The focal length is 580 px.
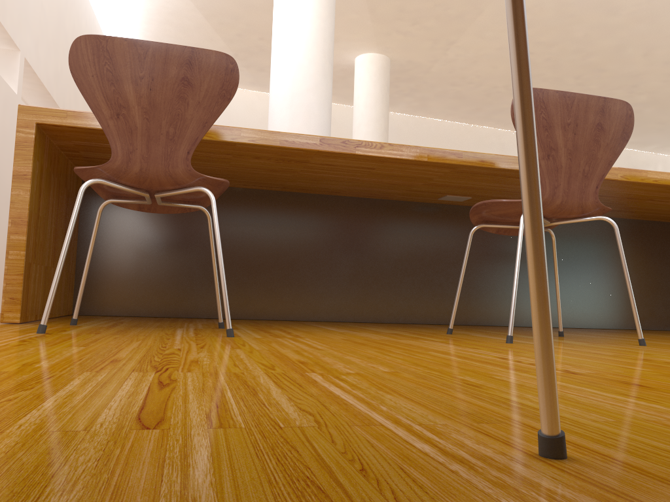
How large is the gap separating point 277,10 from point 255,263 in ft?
7.20

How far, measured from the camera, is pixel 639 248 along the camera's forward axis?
2941 millimetres

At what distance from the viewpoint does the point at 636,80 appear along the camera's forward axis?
7.19 m

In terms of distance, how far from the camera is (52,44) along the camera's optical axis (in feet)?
13.3

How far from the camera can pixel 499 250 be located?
2.75m

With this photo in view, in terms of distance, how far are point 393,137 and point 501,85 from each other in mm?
1756

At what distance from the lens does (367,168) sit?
204cm

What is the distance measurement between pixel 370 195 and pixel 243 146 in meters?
0.87

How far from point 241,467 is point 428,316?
2369 millimetres

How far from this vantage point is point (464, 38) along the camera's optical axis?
21.1 ft

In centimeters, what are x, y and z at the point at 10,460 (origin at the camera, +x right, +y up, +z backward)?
(-18, -12, -32)

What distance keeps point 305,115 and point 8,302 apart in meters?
2.50

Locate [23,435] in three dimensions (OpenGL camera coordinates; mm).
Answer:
(-203, -121, -378)

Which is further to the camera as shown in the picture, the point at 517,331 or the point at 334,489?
the point at 517,331

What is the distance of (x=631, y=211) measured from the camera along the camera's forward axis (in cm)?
272

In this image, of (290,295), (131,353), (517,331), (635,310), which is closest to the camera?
(131,353)

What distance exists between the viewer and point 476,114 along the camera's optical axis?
8.57m

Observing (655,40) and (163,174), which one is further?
(655,40)

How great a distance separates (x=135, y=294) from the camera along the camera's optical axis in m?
2.34

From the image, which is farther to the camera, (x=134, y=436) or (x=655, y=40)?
(x=655, y=40)

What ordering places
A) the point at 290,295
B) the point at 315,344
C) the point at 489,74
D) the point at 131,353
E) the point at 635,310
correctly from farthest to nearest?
1. the point at 489,74
2. the point at 290,295
3. the point at 635,310
4. the point at 315,344
5. the point at 131,353

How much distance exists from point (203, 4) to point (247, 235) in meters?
4.29

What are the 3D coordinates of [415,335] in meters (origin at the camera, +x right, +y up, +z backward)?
(0.24, -0.25, -1.70)
